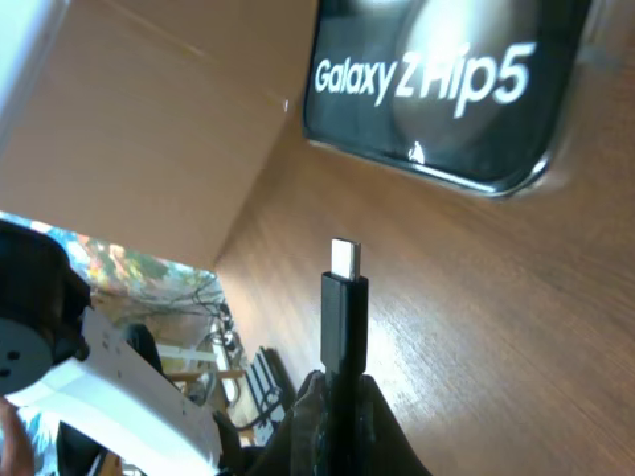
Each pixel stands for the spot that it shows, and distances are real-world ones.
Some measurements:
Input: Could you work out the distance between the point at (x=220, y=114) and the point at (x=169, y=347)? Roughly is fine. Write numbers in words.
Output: Two hundred three centimetres.
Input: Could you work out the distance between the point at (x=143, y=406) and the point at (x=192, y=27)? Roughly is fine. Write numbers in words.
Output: Sixty-two centimetres.
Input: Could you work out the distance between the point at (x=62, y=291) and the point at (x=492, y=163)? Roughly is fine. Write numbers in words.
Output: Thirty centimetres.
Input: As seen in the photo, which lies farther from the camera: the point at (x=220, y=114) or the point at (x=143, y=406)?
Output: The point at (x=220, y=114).
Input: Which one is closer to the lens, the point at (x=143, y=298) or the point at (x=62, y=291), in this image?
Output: The point at (x=62, y=291).
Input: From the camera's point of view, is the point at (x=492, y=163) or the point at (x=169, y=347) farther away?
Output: The point at (x=169, y=347).
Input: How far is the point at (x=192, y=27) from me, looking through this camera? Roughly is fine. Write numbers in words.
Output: Seventy-two centimetres.
